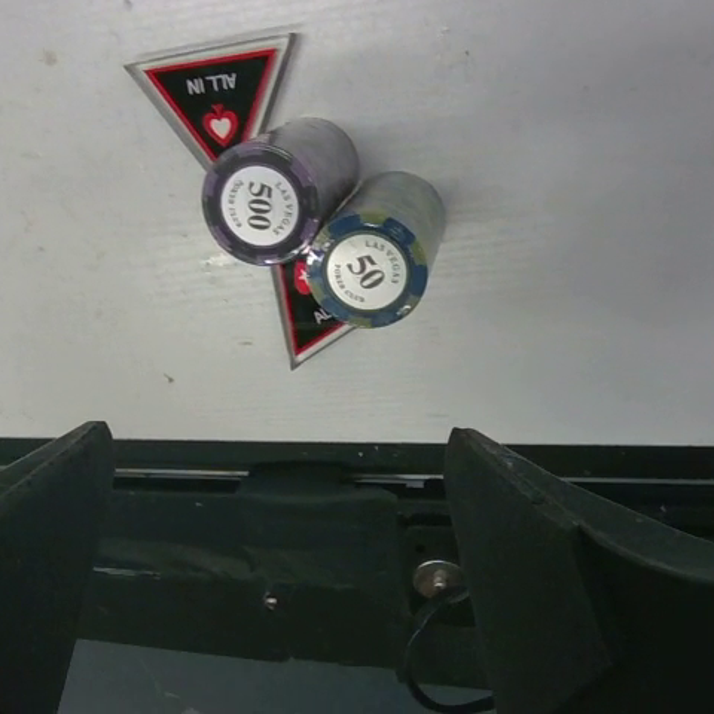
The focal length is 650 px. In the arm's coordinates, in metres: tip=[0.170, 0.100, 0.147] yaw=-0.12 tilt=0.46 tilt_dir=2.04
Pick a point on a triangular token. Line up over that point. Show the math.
Triangular token: at (314, 330)
Spot straight below the gripper: (342, 301)
Error right in the image: about -0.022 m
Error up in the image: about -0.042 m
Image right, in the arm's axes = (cos(yaw), sin(yaw)) = (cos(-0.12), sin(-0.12)) = (0.993, -0.120)
Image up, in the arm's axes = (-sin(yaw), cos(yaw)) = (0.120, 0.993)
Move = error right * image right + error up * image up = -0.022 * (0.993, -0.120) + (-0.042) * (0.120, 0.993) = (-0.027, -0.039) m
Target = tip + move = (0.170, 0.100) + (-0.027, -0.039) = (0.143, 0.061) m
Distance to move = sqrt((-0.027)^2 + (-0.039)^2) = 0.047 m
Lined up before moving (within 0.02 m)? 0.047 >= 0.02, so no
